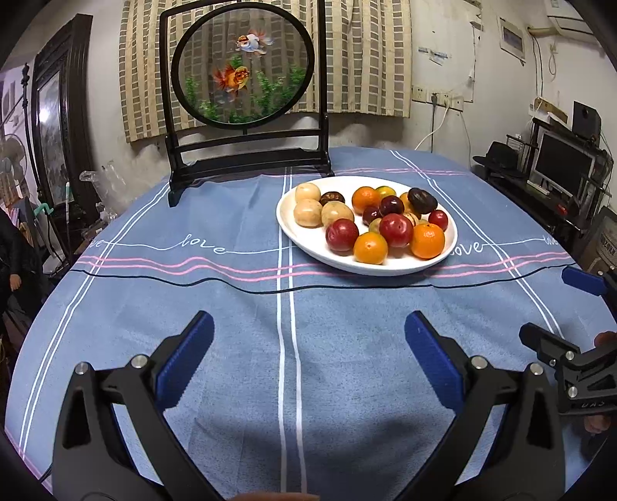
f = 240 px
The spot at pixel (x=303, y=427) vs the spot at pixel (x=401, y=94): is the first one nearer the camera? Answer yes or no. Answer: Yes
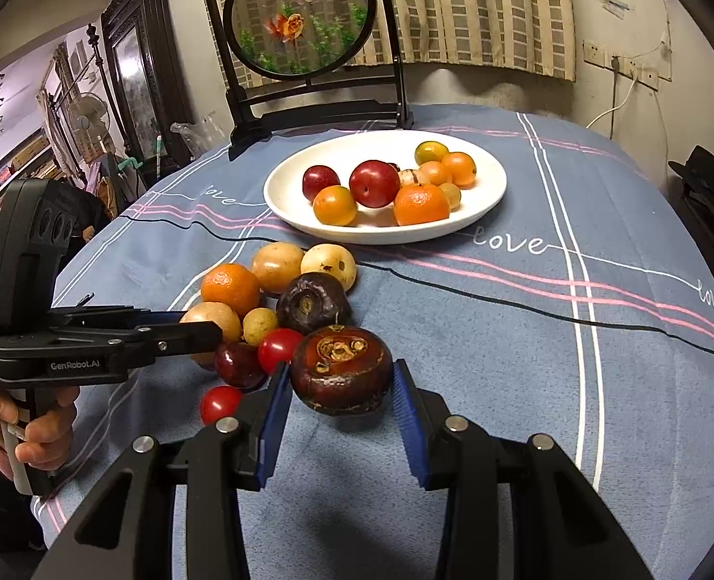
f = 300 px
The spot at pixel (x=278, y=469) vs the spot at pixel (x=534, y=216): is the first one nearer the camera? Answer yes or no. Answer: Yes
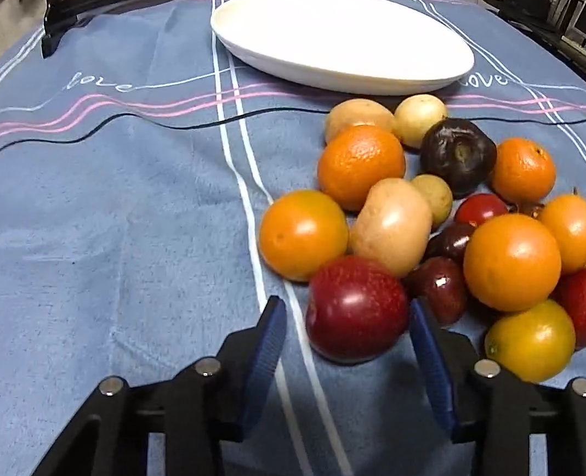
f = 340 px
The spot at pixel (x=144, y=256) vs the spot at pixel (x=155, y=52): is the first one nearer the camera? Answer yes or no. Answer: Yes
